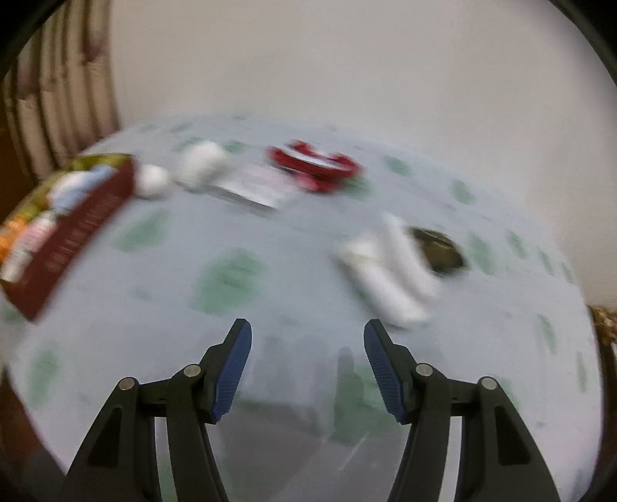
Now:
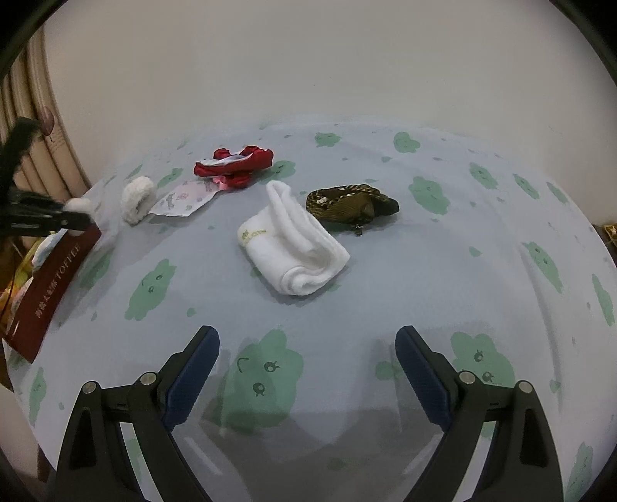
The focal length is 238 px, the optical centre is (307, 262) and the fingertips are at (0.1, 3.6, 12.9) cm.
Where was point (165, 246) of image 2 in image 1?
[240, 232]
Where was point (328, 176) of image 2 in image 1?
[405, 209]
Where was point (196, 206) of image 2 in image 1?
[278, 198]
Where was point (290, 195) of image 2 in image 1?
[403, 234]
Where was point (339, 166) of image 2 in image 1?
[412, 200]
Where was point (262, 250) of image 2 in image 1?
[380, 279]
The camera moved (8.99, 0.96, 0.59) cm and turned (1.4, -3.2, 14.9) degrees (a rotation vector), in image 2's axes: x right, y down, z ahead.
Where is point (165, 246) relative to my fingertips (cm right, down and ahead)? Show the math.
Same point in image 1: (240, 232)
Lens distortion: too large to triangulate
Depth by eye ≈ 20.9 cm
Right of the camera ≈ -14.3 cm
Down from the camera ≈ -1.7 cm
Offset = (right, down, depth) - fingertips = (-14.3, -1.7, 20.9) - (0.1, 3.6, 12.9) = (-14.4, -5.3, 8.0) cm
Would closing now pinch that exact spot? no
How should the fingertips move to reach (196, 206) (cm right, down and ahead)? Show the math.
Same point in image 1: (278, 198)
Lens distortion: too large to triangulate
Depth by eye ≈ 23.6 cm
Right of the camera ≈ -12.2 cm
Down from the camera ≈ -6.2 cm
Offset = (right, down, depth) - fingertips = (-12.2, -6.2, 23.6) - (0.1, 3.6, 12.9) = (-12.3, -9.8, 10.7) cm
Would closing now pinch that exact spot? no
